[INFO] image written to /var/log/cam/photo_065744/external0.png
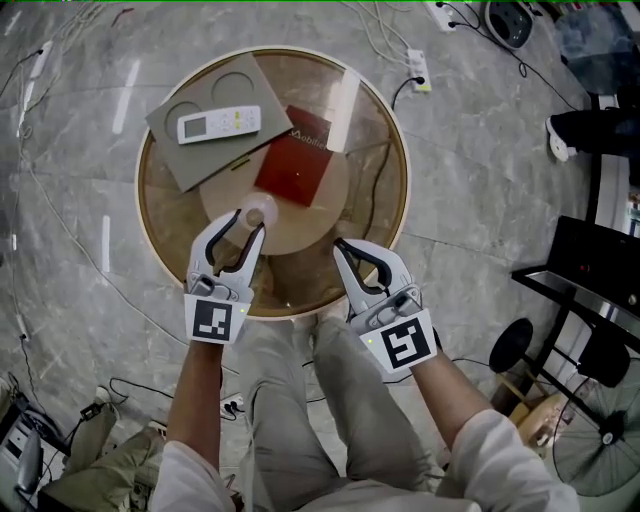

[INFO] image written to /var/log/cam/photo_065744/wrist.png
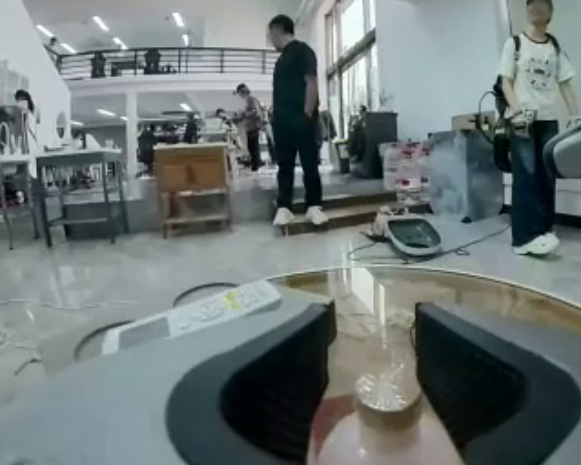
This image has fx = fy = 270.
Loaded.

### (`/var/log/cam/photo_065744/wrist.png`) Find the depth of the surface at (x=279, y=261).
about 1.78 meters

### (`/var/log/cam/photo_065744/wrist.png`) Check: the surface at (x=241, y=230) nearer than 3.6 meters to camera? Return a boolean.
true

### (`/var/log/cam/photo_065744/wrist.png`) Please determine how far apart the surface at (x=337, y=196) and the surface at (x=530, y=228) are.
about 1.77 meters

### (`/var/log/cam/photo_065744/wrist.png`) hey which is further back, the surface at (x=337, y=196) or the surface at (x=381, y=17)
the surface at (x=381, y=17)

